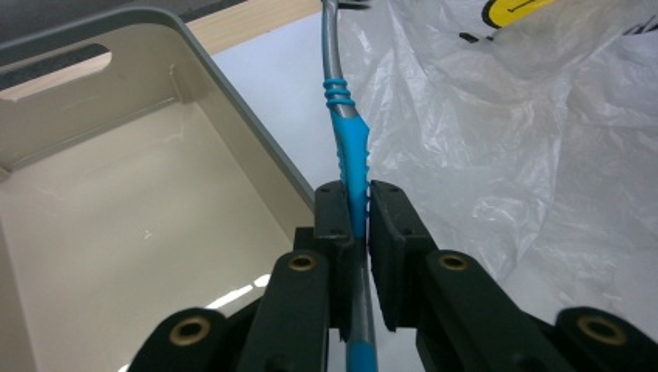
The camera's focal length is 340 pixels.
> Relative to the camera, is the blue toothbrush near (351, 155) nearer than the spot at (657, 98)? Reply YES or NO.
YES.
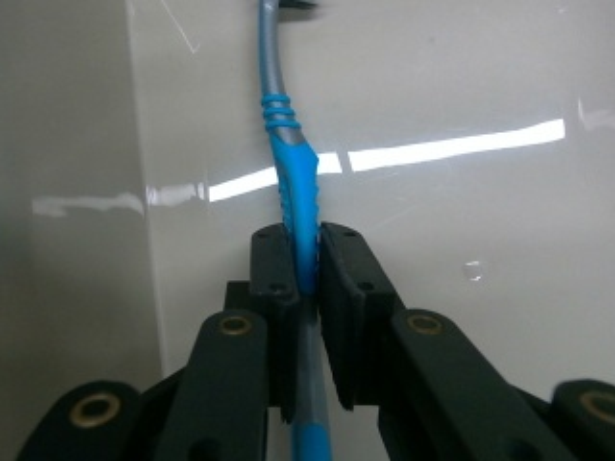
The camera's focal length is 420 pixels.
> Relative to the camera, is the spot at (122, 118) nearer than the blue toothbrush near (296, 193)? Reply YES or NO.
NO.
